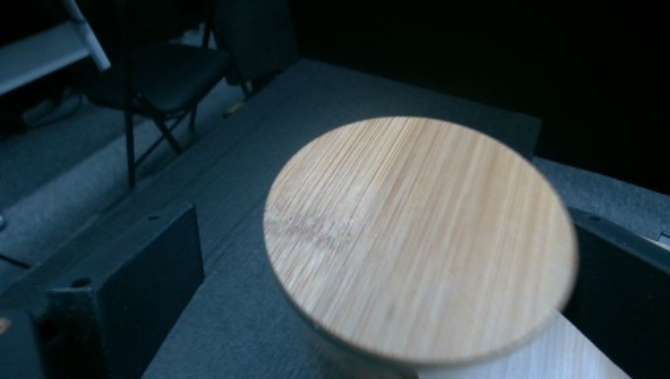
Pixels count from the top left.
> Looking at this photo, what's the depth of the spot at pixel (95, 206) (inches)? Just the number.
59.3
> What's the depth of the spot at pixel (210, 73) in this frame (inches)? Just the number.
49.2
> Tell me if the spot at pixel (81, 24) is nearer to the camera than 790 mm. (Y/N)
N
